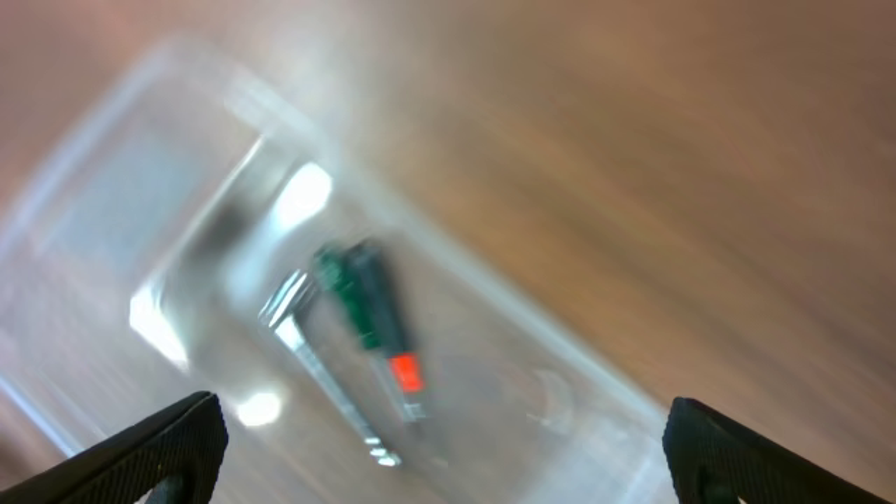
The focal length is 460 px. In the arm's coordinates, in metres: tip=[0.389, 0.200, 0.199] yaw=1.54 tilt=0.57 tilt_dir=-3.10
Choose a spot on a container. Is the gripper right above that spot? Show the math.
Container: pixel (193, 189)
Where the gripper would land: (460, 348)
Error right in the image ≈ -0.192 m
Error up in the image ≈ 0.110 m
Image right, in the arm's axes = (cos(yaw), sin(yaw)) = (cos(1.54), sin(1.54)) = (0.031, 1.000)
Image up, in the arm's axes = (-sin(yaw), cos(yaw)) = (-1.000, 0.031)
Move = error right × image right + error up × image up = -0.192 × (0.031, 1.000) + 0.110 × (-1.000, 0.031) = (-0.116, -0.189) m
Target = tip + move = (0.389, 0.200) + (-0.116, -0.189) = (0.273, 0.011) m
Length of the move = √((-0.116)² + (-0.189)²) = 0.222 m
Lined up (within 0.02 m)? 0.222 ≥ 0.02, so no
